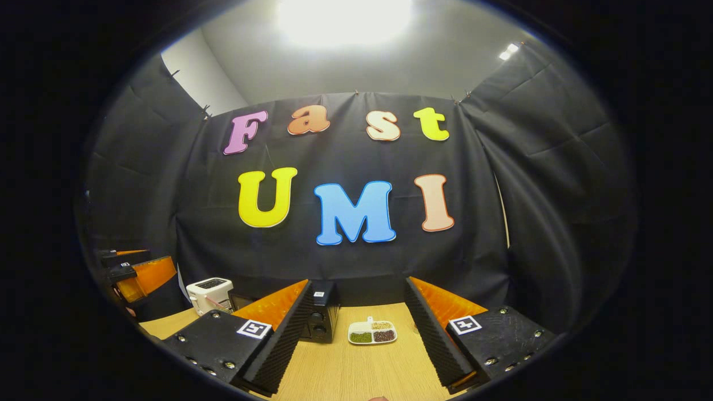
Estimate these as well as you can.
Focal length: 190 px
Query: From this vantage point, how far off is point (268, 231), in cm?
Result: 72.3 cm or so.
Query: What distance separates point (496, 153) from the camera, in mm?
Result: Estimated at 717 mm.
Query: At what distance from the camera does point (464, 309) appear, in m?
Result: Roughly 0.080 m.
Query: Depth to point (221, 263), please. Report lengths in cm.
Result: That's 67.3 cm.
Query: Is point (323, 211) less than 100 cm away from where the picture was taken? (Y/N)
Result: Y.
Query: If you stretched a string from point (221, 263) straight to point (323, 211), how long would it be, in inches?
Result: Straight line: 24.3 in.
